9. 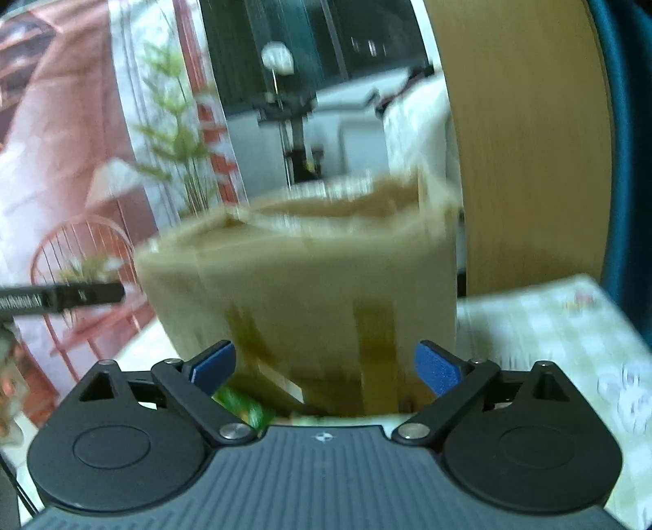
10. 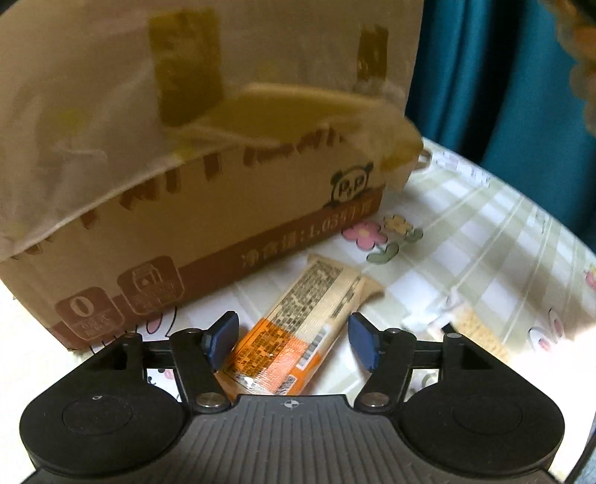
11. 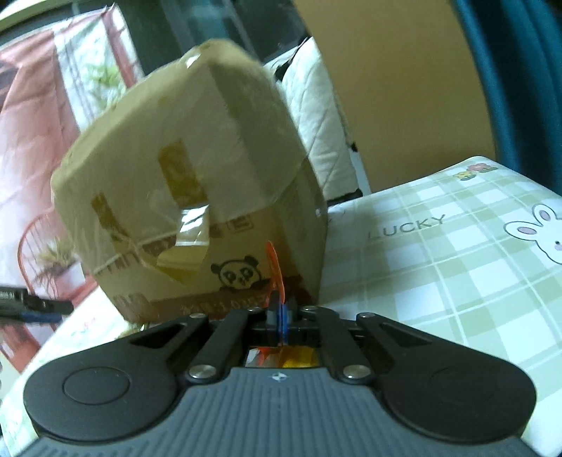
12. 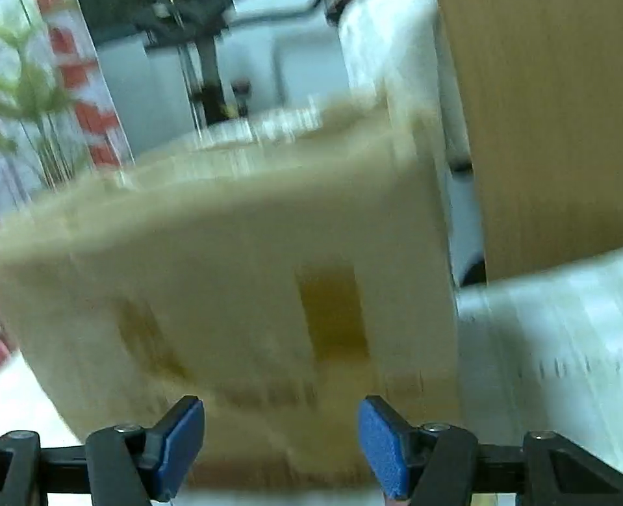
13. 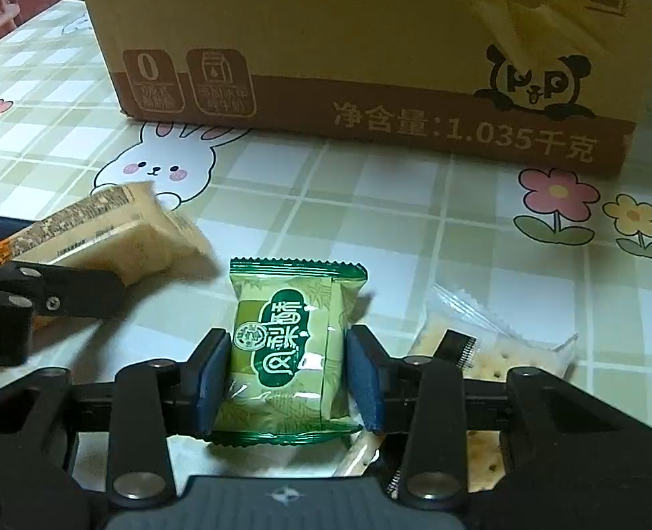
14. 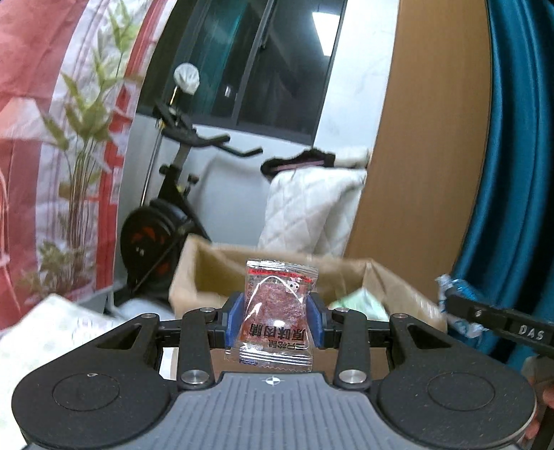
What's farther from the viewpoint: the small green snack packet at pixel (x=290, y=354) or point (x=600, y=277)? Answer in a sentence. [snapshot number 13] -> Of the pair the small green snack packet at pixel (x=290, y=354) and point (x=600, y=277), the one farther out is point (x=600, y=277).
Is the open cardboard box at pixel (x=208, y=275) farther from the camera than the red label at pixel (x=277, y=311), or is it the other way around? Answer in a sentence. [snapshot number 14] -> From the camera's viewpoint, the farther of the open cardboard box at pixel (x=208, y=275) and the red label at pixel (x=277, y=311) is the open cardboard box.
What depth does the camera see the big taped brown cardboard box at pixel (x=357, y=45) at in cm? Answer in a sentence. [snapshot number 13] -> The big taped brown cardboard box at pixel (x=357, y=45) appears at a camera distance of 20.7 centimetres.
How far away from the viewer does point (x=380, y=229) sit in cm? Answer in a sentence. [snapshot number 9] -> From the lens, point (x=380, y=229) is about 17.5 centimetres away.
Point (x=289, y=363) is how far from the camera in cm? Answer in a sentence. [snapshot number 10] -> From the look of it, point (x=289, y=363) is 12.2 centimetres from the camera.
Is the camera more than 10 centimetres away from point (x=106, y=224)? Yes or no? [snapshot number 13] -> Yes.
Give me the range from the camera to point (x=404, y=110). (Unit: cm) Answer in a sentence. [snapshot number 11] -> Relative to the camera, point (x=404, y=110) sits at a depth of 42.9 centimetres.
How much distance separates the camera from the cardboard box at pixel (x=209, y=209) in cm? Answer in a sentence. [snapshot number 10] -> From the lens, the cardboard box at pixel (x=209, y=209) is about 14.0 centimetres away.
